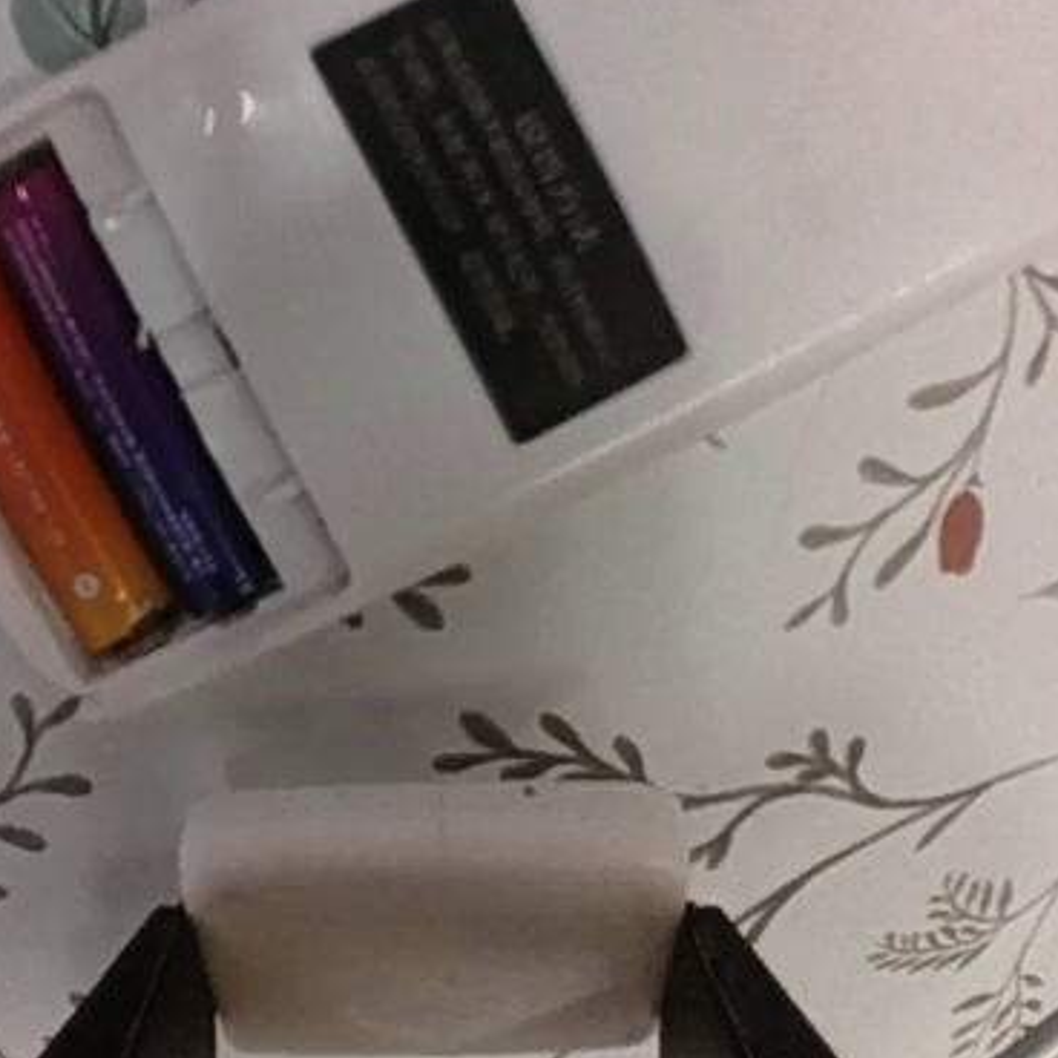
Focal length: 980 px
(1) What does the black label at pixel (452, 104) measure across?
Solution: 0.017m
